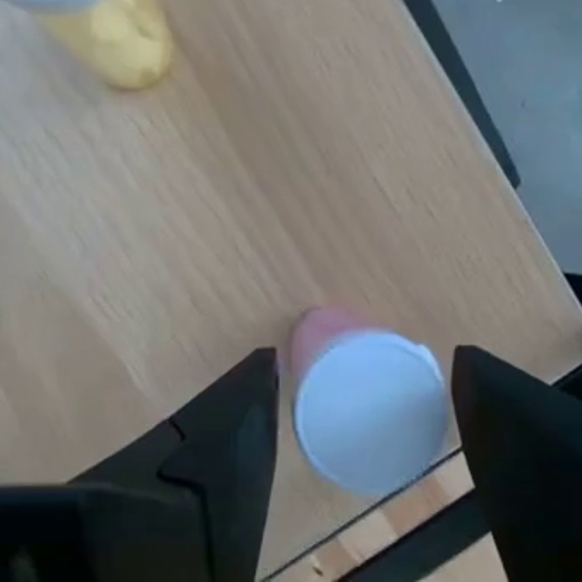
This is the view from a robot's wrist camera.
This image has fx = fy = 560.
**Question:** offset fingertips→the bottle seen at (91, 0), gripper frame, all three axes
Options: left: 4.7 centimetres, down: 6.5 centimetres, forward: 0.2 centimetres | left: 4.7 centimetres, up: 6.5 centimetres, forward: 0.2 centimetres | right: 4.7 centimetres, down: 6.5 centimetres, forward: 0.2 centimetres | right: 4.7 centimetres, up: 6.5 centimetres, forward: 0.2 centimetres
**Answer:** left: 4.7 centimetres, up: 6.5 centimetres, forward: 0.2 centimetres

